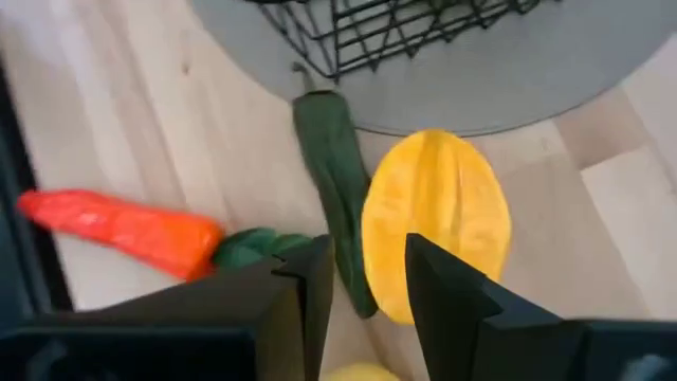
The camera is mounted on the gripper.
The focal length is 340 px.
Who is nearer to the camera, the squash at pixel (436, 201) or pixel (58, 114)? squash at pixel (436, 201)
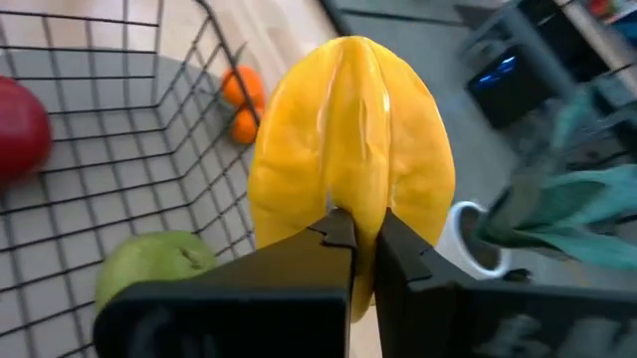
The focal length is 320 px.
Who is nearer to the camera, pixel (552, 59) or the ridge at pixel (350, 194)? ridge at pixel (350, 194)
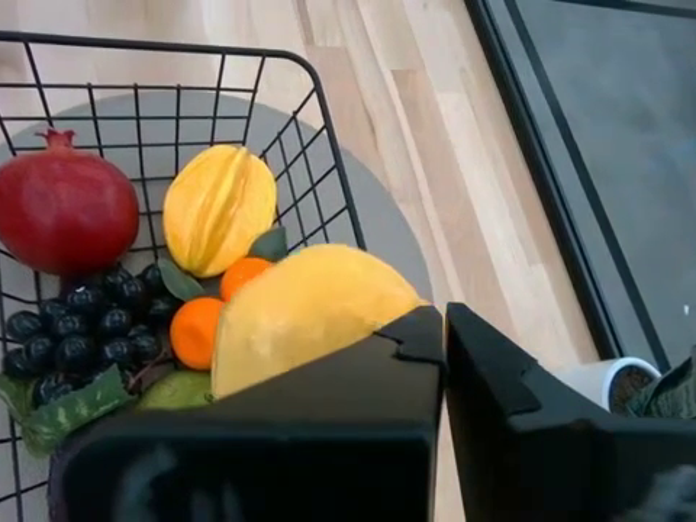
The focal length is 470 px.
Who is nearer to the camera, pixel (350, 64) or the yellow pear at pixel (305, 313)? yellow pear at pixel (305, 313)
